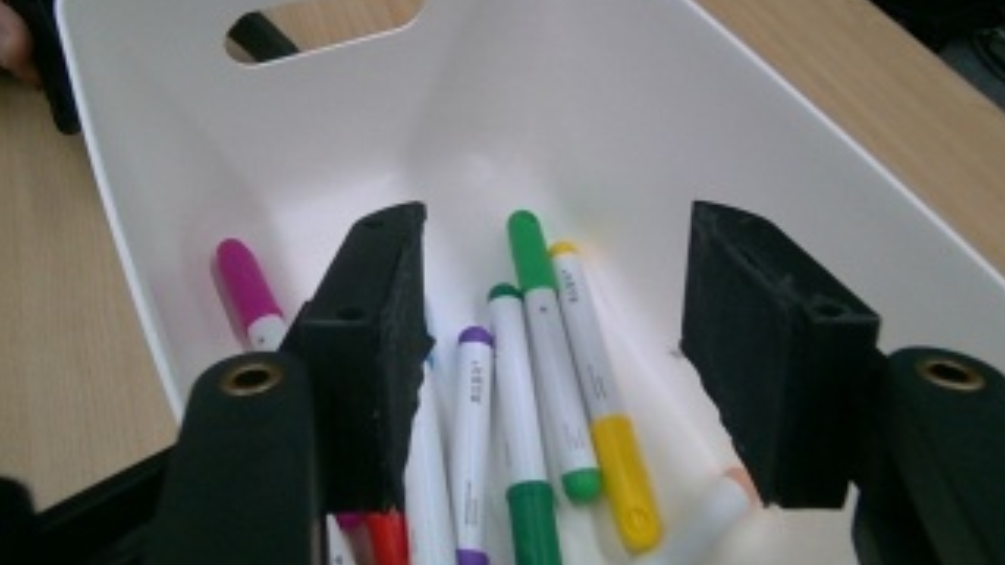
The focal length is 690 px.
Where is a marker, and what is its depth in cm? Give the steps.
Position in the image: (551, 359)
Endpoints: (516, 211), (583, 499)
Apparent size = √((583 - 516)² + (499 - 211)²) = 296 px
Physical size ≈ 13.0 cm
Depth = focal length × physical size / apparent size = 690 × 13.0 / 296 = 30.3 cm
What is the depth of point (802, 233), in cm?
22.0
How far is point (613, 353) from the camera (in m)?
0.302
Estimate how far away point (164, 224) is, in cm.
25.7
